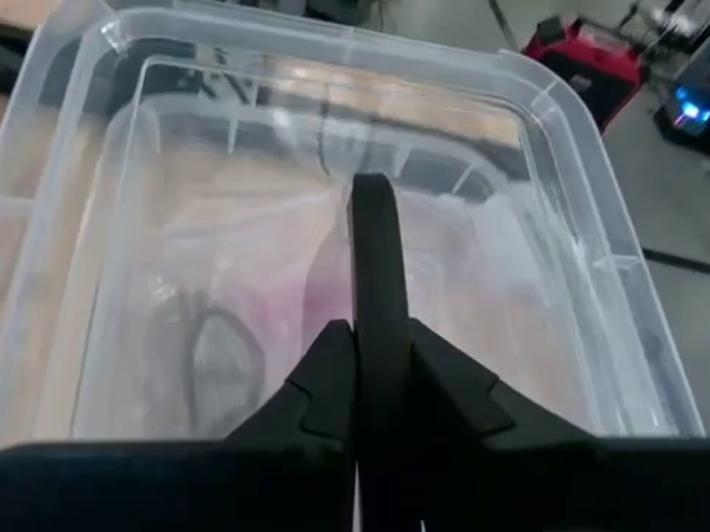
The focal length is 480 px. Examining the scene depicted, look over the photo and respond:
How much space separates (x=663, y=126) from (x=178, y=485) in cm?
332.7

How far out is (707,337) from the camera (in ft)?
5.848

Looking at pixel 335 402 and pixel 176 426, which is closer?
pixel 335 402

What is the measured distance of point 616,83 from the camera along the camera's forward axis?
210.0 cm

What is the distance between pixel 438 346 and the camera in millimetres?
88

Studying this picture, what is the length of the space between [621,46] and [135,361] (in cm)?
241.1

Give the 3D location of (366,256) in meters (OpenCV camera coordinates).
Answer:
(0.002, -0.002, 0.099)

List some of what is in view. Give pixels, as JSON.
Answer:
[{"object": "lid", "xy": [301, 222]}]

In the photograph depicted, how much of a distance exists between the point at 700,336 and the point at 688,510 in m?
2.134

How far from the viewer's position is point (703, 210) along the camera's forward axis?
2.324m

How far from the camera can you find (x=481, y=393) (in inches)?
2.76

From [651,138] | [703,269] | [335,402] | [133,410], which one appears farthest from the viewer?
[651,138]

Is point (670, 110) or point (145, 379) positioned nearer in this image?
point (145, 379)

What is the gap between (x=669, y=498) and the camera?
0.036 m

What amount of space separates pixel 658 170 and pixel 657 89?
88.0 centimetres

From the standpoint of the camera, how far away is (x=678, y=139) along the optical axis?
107.64 inches

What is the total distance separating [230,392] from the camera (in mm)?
267

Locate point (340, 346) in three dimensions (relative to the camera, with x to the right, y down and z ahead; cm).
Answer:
(-0.3, 1.4, 8.6)
